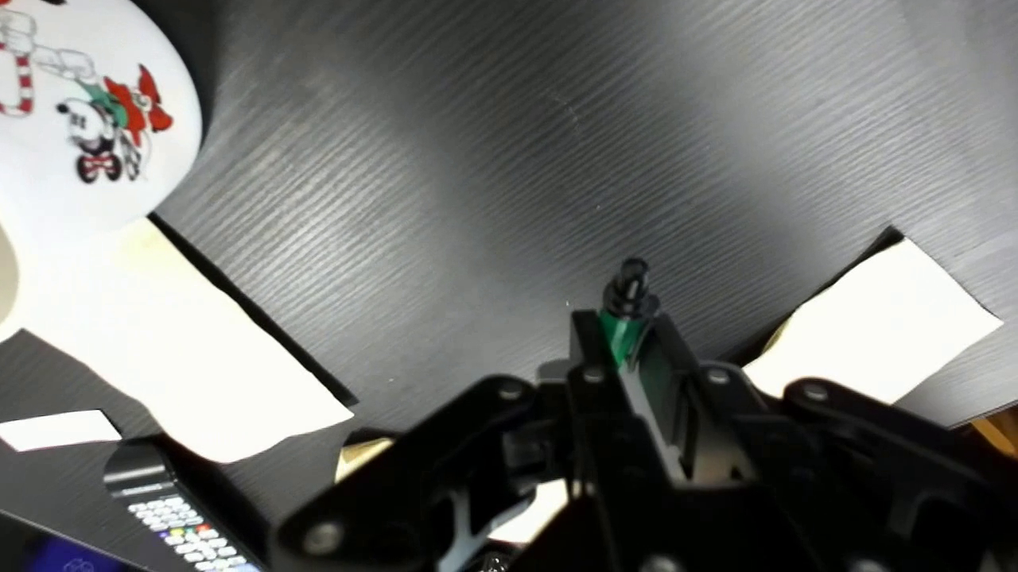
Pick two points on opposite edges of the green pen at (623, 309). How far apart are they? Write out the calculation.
Physical size ≈ 1.3 cm
Endpoints: (602, 299), (647, 322)
Size in pixels = √((647 − 602)² + (322 − 299)²) = 51 px
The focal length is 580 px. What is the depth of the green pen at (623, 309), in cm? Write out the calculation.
Depth = focal length × physical size / size in pixels = 580 × 1.3 / 51 = 14.8 cm
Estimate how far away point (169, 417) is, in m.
0.361
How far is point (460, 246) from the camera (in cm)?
28.8
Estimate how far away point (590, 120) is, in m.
0.250
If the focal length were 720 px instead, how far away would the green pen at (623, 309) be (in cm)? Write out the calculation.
Depth = focal length × physical size / size in pixels = 720 × 1.3 / 51 = 18.4 cm
